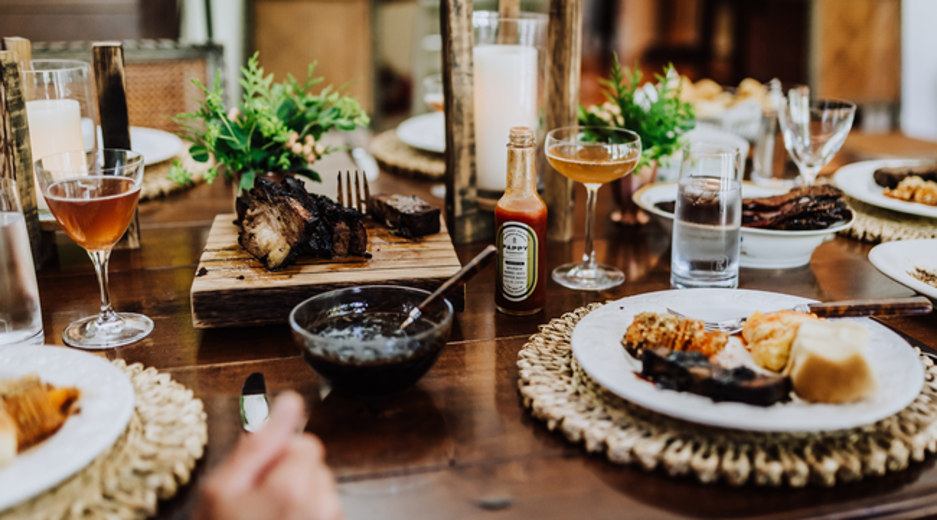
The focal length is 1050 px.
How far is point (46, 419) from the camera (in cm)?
70.0
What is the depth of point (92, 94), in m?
1.137
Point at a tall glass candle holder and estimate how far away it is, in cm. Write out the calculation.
Location: (505, 91)
Endpoints: (489, 206), (521, 13)
Apparent size = √((521 − 489)² + (206 − 13)²) = 196 px
Real size ≈ 22.6 cm
Distance = focal length × real size ÷ apparent size = 1050 × 22.6 ÷ 196 = 121.1 cm
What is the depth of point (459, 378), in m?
0.849
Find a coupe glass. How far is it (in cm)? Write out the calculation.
Location: (95, 229)
Endpoints: (87, 153), (110, 347)
Apparent size = √((110 − 87)² + (347 − 153)²) = 195 px
Real size ≈ 16.8 cm
Distance = focal length × real size ÷ apparent size = 1050 × 16.8 ÷ 195 = 90.5 cm
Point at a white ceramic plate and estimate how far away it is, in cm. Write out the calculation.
Location: (731, 414)
Endpoints: (573, 342), (918, 391)
Apparent size = √((918 − 573)² + (391 − 342)²) = 348 px
Real size ≈ 25.7 cm
Distance = focal length × real size ÷ apparent size = 1050 × 25.7 ÷ 348 = 77.5 cm
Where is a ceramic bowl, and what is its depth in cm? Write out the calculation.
Location: (753, 239)
Endpoints: (632, 196), (831, 239)
Apparent size = √((831 − 632)² + (239 − 196)²) = 204 px
Real size ≈ 21.2 cm
Distance = focal length × real size ÷ apparent size = 1050 × 21.2 ÷ 204 = 109.1 cm
